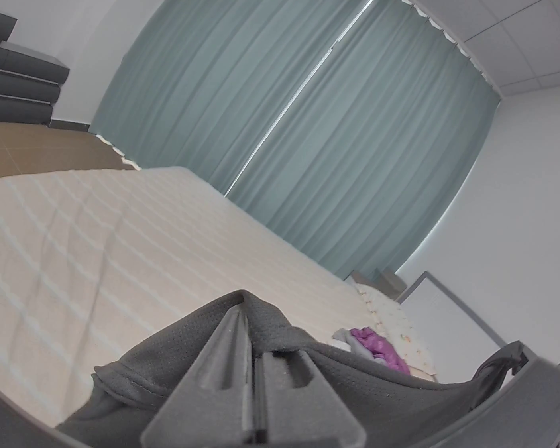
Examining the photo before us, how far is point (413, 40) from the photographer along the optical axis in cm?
124.5

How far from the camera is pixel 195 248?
0.65 m

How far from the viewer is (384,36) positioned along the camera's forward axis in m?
1.25

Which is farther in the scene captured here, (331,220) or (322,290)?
(331,220)

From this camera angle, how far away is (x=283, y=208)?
5.455 ft

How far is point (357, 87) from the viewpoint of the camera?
138.6cm

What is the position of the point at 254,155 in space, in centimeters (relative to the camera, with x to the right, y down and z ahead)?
(-19.3, -52.9, 153.4)

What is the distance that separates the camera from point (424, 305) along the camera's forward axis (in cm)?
133.7

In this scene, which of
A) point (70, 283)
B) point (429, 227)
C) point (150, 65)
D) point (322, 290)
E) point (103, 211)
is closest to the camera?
point (70, 283)

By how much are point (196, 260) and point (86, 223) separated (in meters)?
0.33

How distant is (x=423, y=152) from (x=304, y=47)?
1314mm

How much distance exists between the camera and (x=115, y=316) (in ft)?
0.96

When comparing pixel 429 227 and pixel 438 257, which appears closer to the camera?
pixel 438 257

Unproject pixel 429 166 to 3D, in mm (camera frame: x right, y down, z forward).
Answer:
(1328, -470, 1574)

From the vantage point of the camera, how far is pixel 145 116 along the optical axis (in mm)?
1421

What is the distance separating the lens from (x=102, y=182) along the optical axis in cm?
53.8

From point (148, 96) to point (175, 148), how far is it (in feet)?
1.88

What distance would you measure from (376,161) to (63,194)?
1857mm

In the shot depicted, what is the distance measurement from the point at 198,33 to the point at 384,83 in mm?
1622

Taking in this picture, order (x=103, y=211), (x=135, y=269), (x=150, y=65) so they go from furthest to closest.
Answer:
(x=150, y=65) > (x=103, y=211) > (x=135, y=269)

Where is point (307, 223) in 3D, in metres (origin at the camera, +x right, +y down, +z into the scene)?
(0.229, -0.004, 1.700)

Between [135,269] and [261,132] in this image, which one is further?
[261,132]

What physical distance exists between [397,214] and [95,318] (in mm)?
1985
